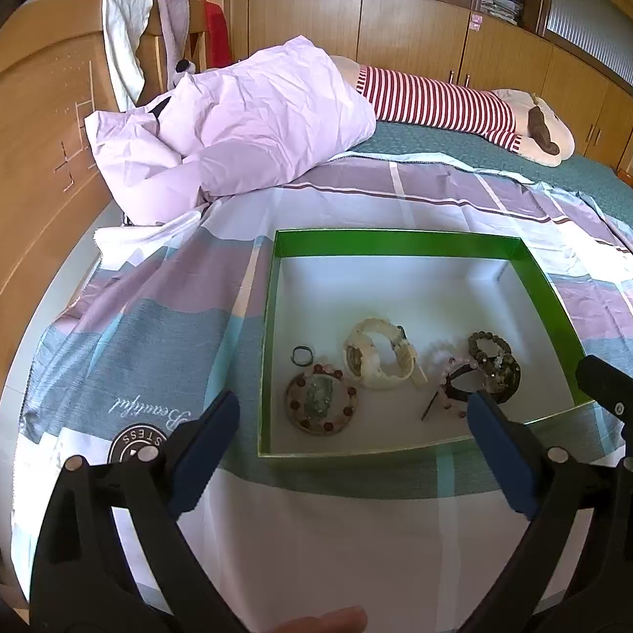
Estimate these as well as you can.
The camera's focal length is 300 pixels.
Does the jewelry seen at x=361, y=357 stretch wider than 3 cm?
Yes.
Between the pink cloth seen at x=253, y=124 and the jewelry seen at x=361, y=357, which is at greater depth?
The pink cloth.
